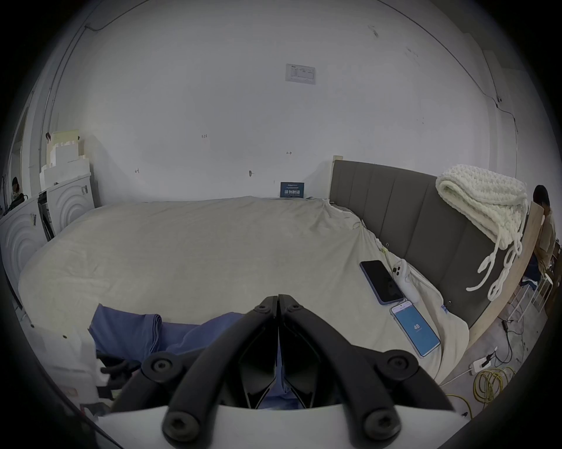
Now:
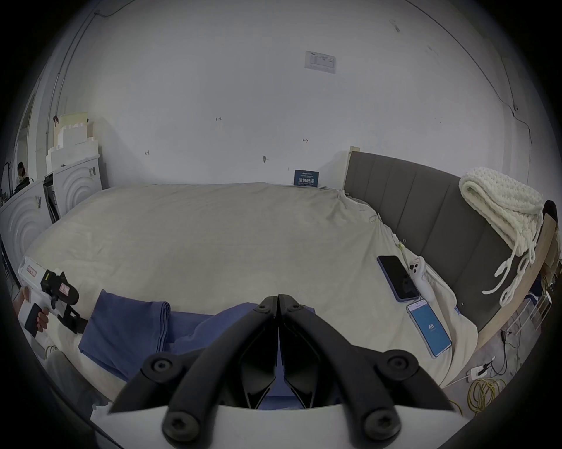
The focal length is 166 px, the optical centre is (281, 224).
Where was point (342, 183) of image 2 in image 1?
[328, 192]
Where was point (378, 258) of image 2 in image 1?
[361, 263]
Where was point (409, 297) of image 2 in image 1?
[392, 300]
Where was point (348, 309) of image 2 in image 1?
[329, 315]
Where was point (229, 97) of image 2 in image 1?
[213, 114]
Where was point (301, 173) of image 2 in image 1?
[287, 185]
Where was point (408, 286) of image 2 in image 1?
[393, 289]
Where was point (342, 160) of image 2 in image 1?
[326, 170]
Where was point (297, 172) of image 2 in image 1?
[282, 184]
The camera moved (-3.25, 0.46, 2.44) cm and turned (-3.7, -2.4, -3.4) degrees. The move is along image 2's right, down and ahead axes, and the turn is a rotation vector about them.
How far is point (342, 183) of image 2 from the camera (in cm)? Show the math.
Same point in image 1: (328, 192)
Lens distortion: small
Without the rotation = (328, 192) rotated by (3.7, 2.4, 3.4) degrees = (339, 183)
Disparity in x = 339 - 342 = -3 px, too small to triangulate
Depth by eye ≈ 120.3 cm
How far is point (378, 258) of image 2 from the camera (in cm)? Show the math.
Same point in image 1: (361, 263)
Lens distortion: too large to triangulate
Depth by eye ≈ 43.2 cm
